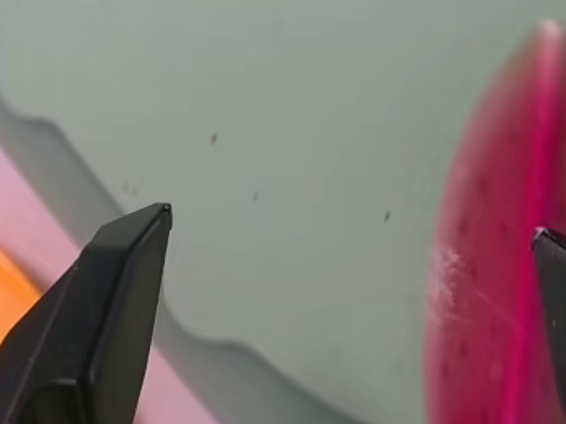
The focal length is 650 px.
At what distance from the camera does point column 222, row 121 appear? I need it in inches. 8.5 inches
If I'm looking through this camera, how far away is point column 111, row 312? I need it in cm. 9.0 centimetres
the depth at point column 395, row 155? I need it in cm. 20.0 centimetres
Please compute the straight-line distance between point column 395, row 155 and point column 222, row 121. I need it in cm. 5.8 centimetres
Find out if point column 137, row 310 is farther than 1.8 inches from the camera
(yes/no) yes
